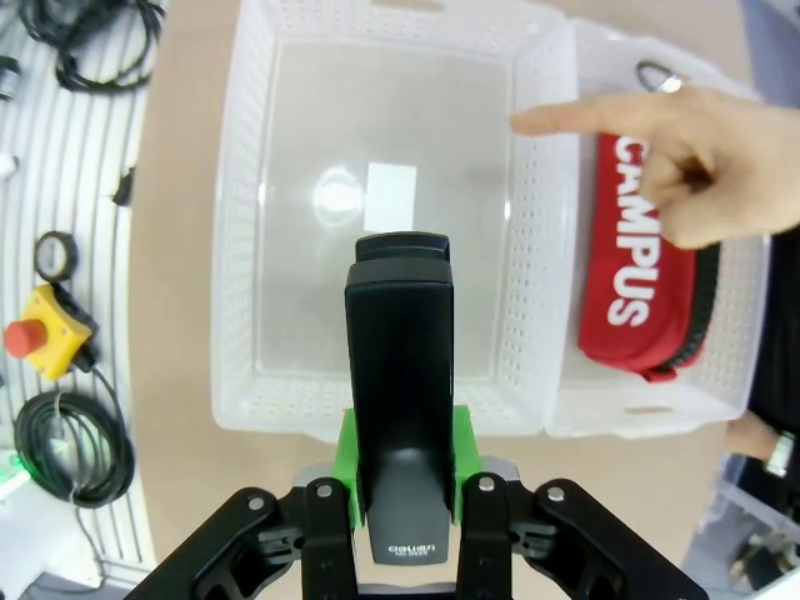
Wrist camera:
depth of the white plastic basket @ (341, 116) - 31.3 cm.
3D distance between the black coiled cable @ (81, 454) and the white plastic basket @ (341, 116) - 47.9 cm.
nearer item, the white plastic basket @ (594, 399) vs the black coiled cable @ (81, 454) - The white plastic basket.
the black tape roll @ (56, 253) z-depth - 40.0 cm.
